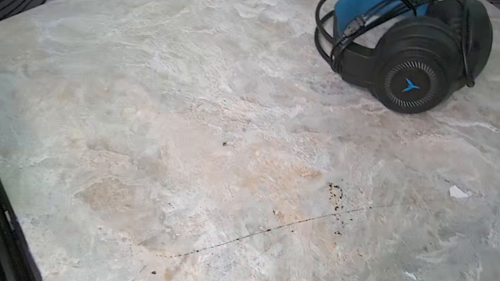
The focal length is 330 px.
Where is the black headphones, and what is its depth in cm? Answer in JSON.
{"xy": [431, 52], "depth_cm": 34.5}
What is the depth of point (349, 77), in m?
0.413
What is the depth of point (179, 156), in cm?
38.3
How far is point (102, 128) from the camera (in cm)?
39.6
